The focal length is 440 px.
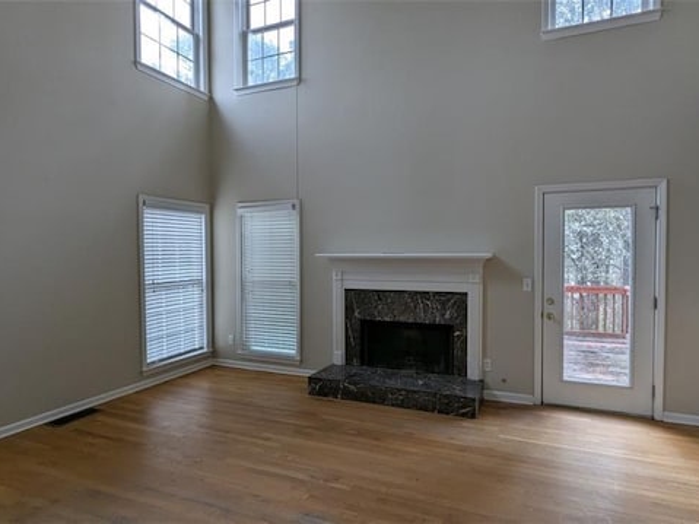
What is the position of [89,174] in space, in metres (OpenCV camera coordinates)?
(-2.38, -0.81, 4.30)

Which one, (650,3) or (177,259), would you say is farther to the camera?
(177,259)

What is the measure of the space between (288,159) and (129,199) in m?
1.68

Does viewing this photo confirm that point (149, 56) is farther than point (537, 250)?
Yes

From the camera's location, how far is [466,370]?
419 cm

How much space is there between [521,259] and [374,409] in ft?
6.38

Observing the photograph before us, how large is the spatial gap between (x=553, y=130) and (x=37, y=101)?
442 centimetres

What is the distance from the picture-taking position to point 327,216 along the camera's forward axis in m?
4.92

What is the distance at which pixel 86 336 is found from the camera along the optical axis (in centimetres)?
433

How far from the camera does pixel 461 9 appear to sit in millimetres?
4152

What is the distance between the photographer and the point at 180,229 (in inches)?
208

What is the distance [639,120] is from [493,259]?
5.58ft

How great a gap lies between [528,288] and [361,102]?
2598 mm

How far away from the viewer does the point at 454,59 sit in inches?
166

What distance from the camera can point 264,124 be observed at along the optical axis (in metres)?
5.24

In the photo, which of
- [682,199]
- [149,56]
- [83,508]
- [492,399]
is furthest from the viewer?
[149,56]

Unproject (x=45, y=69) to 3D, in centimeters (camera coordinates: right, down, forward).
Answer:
(-252, -162, 394)

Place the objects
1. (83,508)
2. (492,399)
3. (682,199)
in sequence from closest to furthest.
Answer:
(83,508) < (682,199) < (492,399)

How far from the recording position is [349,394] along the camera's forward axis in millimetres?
4204

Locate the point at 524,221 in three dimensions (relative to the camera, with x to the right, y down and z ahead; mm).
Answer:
(1641, -382, 3928)

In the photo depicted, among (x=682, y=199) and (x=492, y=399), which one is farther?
(x=492, y=399)

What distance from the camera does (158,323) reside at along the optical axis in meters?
5.03

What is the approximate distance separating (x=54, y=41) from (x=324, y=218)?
2.79 meters
